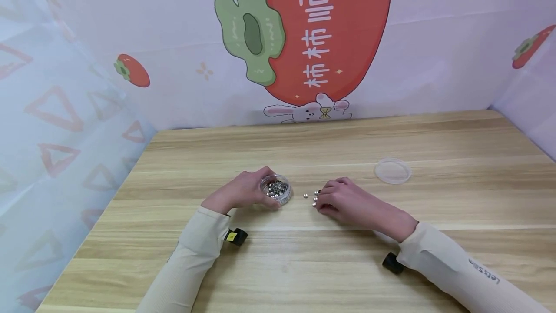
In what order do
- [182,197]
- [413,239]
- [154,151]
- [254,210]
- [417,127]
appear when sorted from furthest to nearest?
[154,151] → [417,127] → [182,197] → [254,210] → [413,239]

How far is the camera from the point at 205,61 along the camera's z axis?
484 millimetres

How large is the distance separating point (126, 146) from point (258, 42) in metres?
0.480

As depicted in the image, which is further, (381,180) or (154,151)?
(154,151)

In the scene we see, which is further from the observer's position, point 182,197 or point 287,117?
point 287,117

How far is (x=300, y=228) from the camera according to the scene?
40.0 centimetres

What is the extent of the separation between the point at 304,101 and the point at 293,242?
376 mm

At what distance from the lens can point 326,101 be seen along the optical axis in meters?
0.534

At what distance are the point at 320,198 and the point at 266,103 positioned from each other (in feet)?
1.049

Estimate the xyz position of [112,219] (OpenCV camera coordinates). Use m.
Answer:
(-0.389, 0.158, 0.465)

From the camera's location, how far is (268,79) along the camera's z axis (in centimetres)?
49.3

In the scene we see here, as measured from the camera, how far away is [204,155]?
578mm

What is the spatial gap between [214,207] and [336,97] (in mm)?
407

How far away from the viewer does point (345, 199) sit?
333 millimetres

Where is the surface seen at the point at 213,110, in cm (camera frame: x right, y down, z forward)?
(-20.1, -14.7, 59.2)

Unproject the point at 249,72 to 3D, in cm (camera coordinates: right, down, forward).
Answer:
(-7.9, -22.3, 48.6)

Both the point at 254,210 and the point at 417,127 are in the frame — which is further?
the point at 417,127

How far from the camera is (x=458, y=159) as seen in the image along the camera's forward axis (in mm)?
461

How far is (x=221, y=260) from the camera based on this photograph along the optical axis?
0.373 meters

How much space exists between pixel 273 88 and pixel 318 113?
0.149 m

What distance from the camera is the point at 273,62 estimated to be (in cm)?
46.1

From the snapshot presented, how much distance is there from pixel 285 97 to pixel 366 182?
0.305 meters

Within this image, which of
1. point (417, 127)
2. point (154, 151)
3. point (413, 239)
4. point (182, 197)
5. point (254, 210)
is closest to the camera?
point (413, 239)
